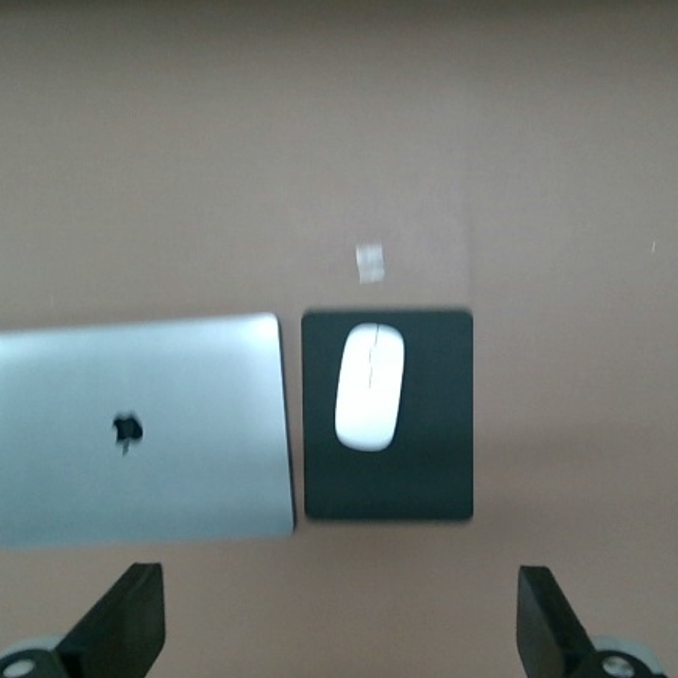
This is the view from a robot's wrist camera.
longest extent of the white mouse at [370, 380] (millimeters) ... 122
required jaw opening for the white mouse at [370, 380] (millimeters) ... 59
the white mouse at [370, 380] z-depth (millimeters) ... 574
